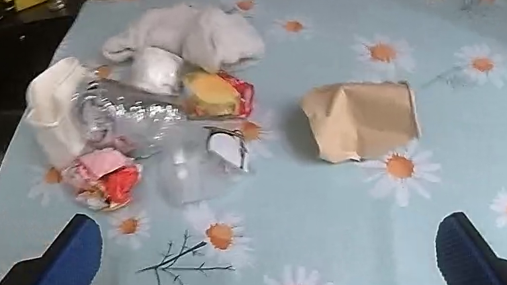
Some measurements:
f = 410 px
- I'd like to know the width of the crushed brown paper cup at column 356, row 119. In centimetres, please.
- 7.6 cm
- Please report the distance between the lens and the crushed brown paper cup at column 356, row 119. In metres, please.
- Looks like 0.302 m.
